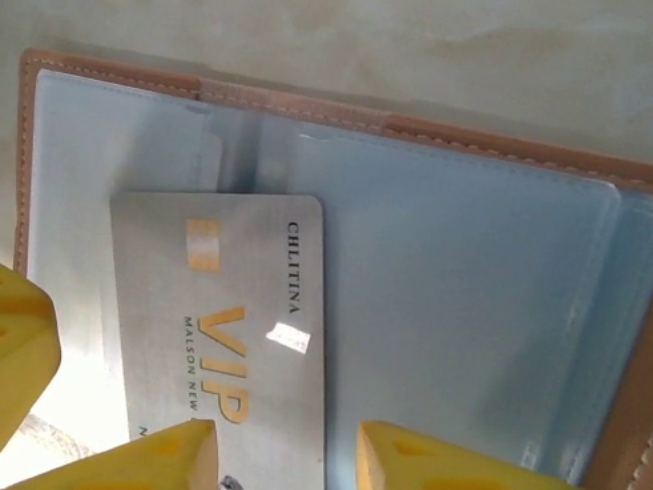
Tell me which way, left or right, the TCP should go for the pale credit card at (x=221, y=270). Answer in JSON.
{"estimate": "left"}

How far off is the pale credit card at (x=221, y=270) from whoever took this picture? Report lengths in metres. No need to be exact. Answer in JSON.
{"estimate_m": 0.11}

